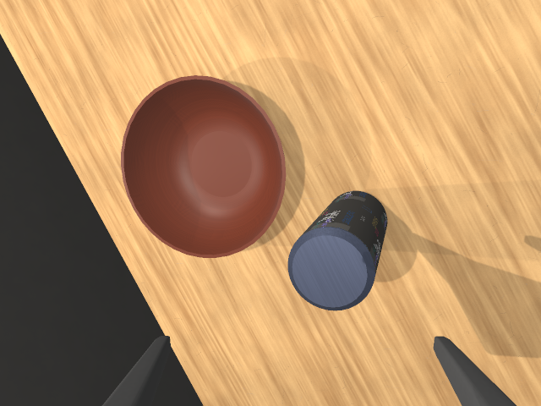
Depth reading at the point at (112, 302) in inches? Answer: Roughly 34.6 inches.
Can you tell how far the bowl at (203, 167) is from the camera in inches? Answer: Close to 16.2 inches.
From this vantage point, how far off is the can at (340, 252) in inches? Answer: Around 9.8 inches.
